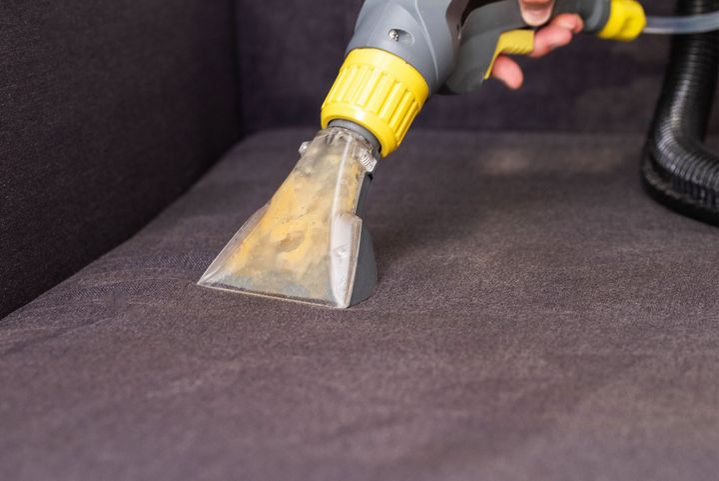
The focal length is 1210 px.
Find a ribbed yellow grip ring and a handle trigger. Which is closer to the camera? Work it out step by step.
Ribbed yellow grip ring: at (376, 95), depth ~ 71.1 cm
Handle trigger: at (512, 46), depth ~ 82.6 cm
Comparison: 71.1 < 82.6
Answer: ribbed yellow grip ring
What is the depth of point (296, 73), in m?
1.132
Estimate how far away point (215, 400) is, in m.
0.611
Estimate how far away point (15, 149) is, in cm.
75.2
